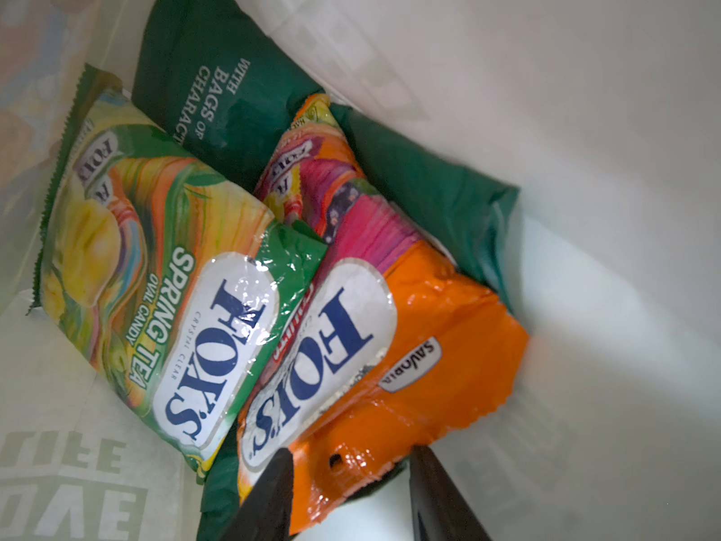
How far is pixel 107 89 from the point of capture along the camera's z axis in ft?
0.495

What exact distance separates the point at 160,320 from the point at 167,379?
0.97 inches

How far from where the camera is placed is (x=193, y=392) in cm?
12.8

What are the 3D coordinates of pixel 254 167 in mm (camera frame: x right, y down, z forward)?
(-56, -50, 162)

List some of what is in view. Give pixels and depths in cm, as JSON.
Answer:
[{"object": "green packet", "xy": [159, 281], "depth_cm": 12.7}, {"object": "dark chips bag", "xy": [215, 93], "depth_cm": 15.7}, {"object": "orange packet", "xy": [403, 351], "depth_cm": 9.2}]

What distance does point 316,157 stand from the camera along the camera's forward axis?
5.13 inches

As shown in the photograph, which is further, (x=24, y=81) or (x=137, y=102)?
(x=137, y=102)

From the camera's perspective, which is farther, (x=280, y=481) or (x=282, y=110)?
(x=282, y=110)

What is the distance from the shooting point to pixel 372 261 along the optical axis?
0.097 metres

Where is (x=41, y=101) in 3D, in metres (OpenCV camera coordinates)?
(-0.145, -0.072, 0.139)

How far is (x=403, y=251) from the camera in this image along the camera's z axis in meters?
0.094

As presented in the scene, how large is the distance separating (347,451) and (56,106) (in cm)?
19.6

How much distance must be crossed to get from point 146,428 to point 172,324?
0.063 m

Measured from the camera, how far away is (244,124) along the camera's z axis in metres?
0.158

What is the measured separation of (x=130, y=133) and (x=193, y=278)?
0.242ft

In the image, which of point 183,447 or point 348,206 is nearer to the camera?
point 348,206

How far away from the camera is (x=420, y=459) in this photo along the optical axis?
8.2cm

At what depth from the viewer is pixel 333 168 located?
12.4cm
